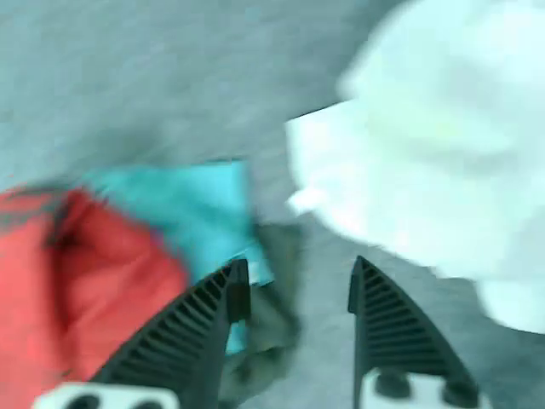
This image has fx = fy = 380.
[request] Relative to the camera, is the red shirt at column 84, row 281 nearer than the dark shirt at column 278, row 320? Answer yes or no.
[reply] yes
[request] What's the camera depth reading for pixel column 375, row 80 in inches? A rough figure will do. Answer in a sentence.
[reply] In this image, the depth of pixel column 375, row 80 is roughly 10 in.
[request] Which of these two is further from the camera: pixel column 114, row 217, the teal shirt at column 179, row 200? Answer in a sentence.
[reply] Of pixel column 114, row 217 and the teal shirt at column 179, row 200, the more remote from the camera is the teal shirt at column 179, row 200.
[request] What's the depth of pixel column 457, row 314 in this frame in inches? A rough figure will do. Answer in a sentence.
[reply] From the viewpoint of this photo, pixel column 457, row 314 is 10 in away.
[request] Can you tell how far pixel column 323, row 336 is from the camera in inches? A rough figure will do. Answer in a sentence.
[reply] The distance between the lens and pixel column 323, row 336 is 11 in.
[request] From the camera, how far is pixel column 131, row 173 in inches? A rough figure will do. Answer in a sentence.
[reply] Looking through the camera, pixel column 131, row 173 is about 12 in away.
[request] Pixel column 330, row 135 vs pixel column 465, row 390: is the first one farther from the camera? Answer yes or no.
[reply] yes
